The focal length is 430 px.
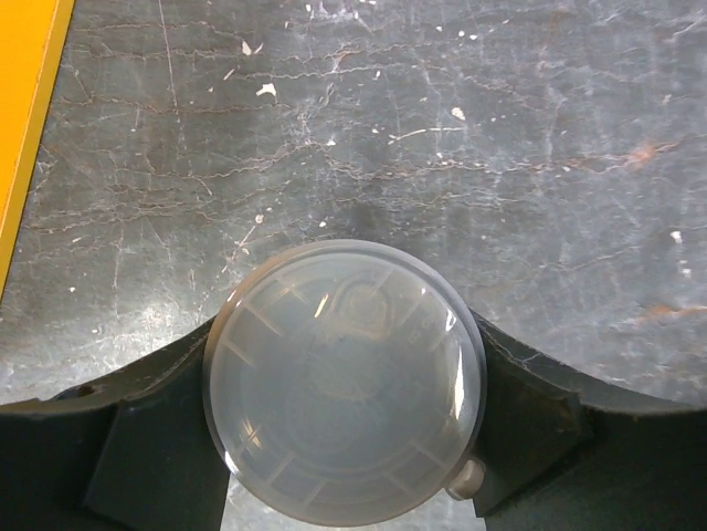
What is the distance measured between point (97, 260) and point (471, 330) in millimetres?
217

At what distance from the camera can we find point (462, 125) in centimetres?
25.4

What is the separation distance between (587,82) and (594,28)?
3.3 centimetres

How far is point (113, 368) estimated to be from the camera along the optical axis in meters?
0.240

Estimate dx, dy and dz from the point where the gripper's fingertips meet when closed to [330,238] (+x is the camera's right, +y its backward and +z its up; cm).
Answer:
(-1.1, -9.9, 3.3)

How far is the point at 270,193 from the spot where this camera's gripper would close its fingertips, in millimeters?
120

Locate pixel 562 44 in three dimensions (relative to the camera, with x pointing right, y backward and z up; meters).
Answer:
(0.126, -0.257, 0.134)

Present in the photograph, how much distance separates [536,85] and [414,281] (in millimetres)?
215

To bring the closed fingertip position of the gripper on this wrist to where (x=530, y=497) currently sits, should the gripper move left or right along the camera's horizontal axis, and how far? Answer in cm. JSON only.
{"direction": "right", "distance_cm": 3.5}

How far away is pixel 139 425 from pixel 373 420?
1.92 inches

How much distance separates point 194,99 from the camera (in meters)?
0.238

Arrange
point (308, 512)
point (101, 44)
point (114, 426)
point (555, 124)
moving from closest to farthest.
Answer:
point (114, 426) → point (308, 512) → point (101, 44) → point (555, 124)

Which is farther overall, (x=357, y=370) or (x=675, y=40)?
(x=675, y=40)

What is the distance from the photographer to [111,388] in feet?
0.251

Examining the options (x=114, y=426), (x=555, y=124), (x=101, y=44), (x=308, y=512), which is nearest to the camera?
(x=114, y=426)

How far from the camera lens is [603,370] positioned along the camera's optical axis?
270 mm

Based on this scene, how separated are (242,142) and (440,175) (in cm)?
11.5

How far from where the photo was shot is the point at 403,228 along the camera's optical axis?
0.830ft

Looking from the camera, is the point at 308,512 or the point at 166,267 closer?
the point at 308,512

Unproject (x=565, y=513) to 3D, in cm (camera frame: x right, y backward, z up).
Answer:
(3.5, -7.1, -4.1)

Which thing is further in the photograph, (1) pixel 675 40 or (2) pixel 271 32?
(1) pixel 675 40

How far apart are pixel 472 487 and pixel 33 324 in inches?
9.57

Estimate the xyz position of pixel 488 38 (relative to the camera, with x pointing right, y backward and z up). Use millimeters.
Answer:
(80, -253, 135)

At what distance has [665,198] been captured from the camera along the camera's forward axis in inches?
10.58

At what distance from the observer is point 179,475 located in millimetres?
83

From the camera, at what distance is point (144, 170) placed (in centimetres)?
23.7

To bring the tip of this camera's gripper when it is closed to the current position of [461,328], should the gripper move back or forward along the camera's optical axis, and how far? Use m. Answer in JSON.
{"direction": "back", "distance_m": 0.050}
